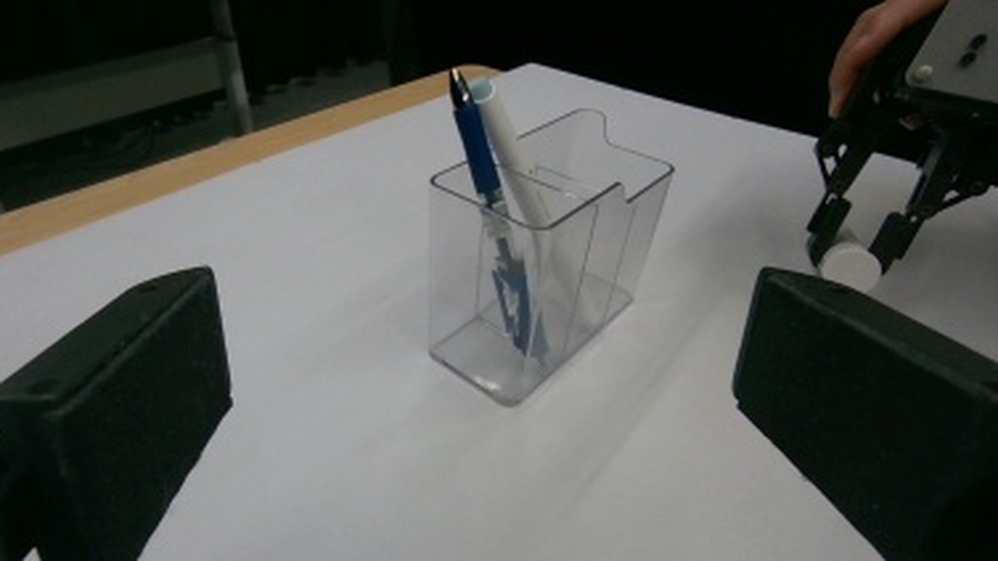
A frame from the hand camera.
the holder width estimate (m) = 0.149
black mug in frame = no
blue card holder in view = no
